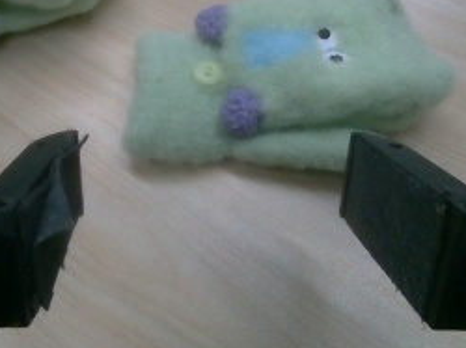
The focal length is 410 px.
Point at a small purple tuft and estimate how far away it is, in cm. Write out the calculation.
Pixel: (243, 105)
Edge pixels: (237, 134), (248, 89)
Size in pixels = √((248 − 237)² + (134 − 89)²) = 46 px
Physical size ≈ 1.6 cm
Distance from the camera = focal length × physical size ÷ size in pixels = 410 × 1.6 ÷ 46 = 14.3 cm
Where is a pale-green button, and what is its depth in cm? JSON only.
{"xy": [205, 71], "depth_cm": 15.2}
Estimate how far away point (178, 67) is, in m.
0.154
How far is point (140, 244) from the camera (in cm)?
13.7
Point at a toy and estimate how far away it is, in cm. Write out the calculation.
Pixel: (304, 67)
Edge pixels: (138, 64), (451, 79)
Size in pixels = √((451 − 138)² + (79 − 64)²) = 313 px
Physical size ≈ 10.7 cm
Distance from the camera = focal length × physical size ÷ size in pixels = 410 × 10.7 ÷ 313 = 14.0 cm
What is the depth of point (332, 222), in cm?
13.5
